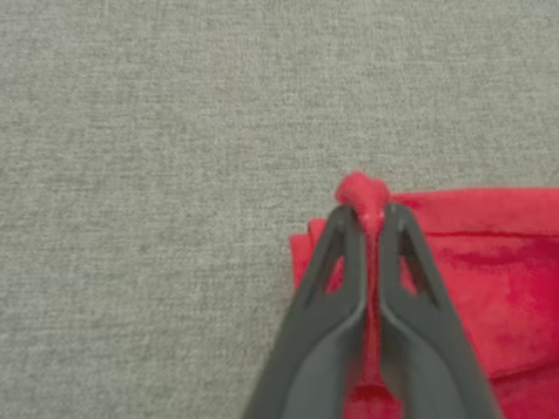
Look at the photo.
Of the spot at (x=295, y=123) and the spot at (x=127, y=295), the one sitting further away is the spot at (x=295, y=123).
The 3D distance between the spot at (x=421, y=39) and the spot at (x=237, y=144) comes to 72 mm.
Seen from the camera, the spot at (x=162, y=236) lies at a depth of 142 mm.
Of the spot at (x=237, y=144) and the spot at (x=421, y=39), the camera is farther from the spot at (x=421, y=39).
